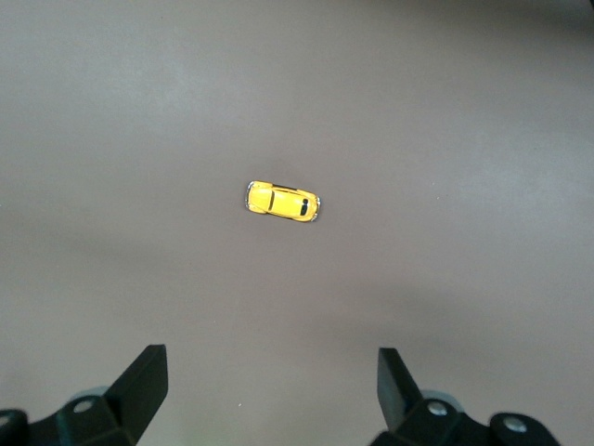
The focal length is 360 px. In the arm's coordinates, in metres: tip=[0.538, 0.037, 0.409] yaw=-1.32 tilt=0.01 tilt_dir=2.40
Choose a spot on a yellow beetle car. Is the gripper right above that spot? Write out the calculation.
Yellow beetle car: pixel (298, 204)
Spot straight below the gripper: (293, 229)
Offset right in the picture: about 0.009 m
Offset up in the picture: about 0.042 m
Picture right, in the arm's axes = (cos(yaw), sin(yaw)) = (cos(-1.32), sin(-1.32)) = (0.248, -0.969)
Picture up, in the arm's axes = (-sin(yaw), cos(yaw)) = (0.969, 0.248)
Move = offset right * picture right + offset up * picture up = 0.009 * (0.248, -0.969) + 0.042 * (0.969, 0.248) = (0.043, 0.002) m
Target = tip + move = (0.538, 0.037) + (0.043, 0.002) = (0.581, 0.039) m
Length of the move = sqrt(0.043^2 + 0.002^2) = 0.043 m
Lined up (within 0.02 m)? 0.043 >= 0.02, so no
